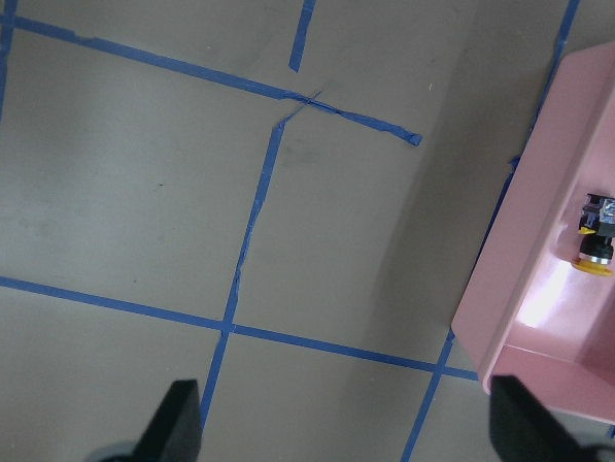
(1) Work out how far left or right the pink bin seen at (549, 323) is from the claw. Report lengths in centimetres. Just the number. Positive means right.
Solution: 25.0
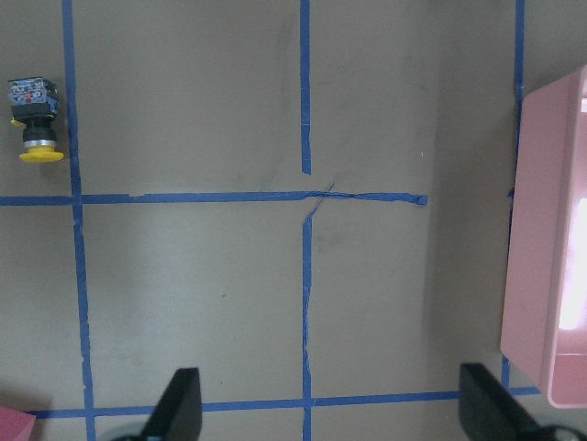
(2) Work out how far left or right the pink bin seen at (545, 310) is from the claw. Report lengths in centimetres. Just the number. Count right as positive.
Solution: 23.1
